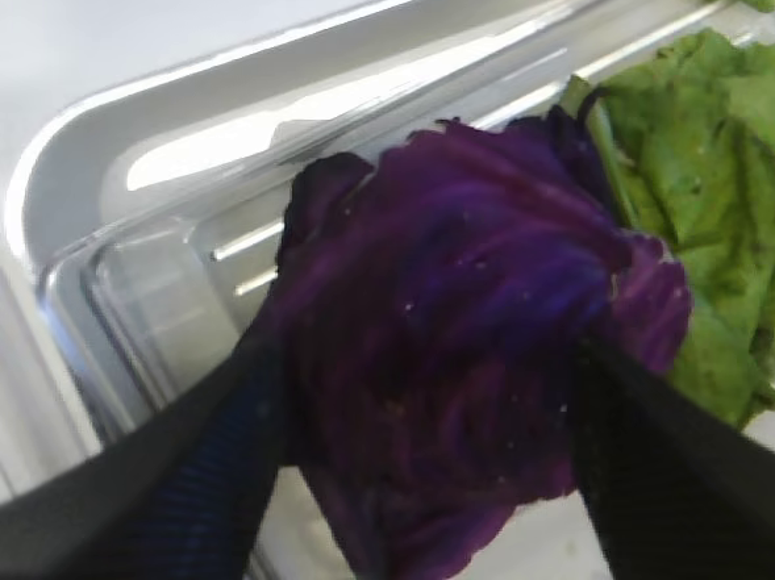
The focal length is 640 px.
how far r the fingers from the cabbage at (445, 276)
[cm] No need to be exact. 2
